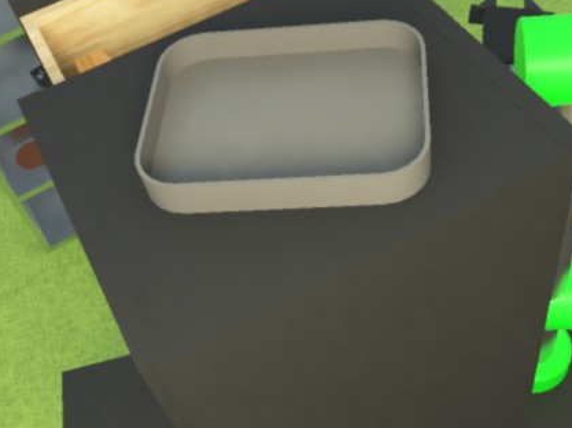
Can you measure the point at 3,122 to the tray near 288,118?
143.4 cm
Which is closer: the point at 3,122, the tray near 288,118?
The tray near 288,118 is closest.
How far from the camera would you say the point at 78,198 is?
About 42.4 cm from the camera.
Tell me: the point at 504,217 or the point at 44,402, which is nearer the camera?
That's the point at 504,217.
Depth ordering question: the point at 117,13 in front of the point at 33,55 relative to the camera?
Yes.
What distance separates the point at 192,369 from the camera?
About 36.7 cm from the camera.
